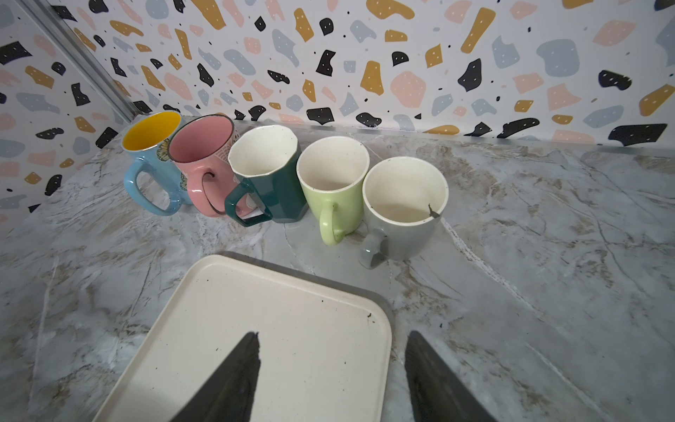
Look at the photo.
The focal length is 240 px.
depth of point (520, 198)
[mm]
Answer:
roughly 323 mm
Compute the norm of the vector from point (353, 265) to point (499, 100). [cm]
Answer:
roughly 33.5 cm
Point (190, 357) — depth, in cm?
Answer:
roughly 26.7 cm
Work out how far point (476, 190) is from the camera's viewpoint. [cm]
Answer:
roughly 34.0 cm
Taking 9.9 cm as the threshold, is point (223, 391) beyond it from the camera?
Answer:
no
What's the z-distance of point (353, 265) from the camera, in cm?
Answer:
roughly 30.3 cm
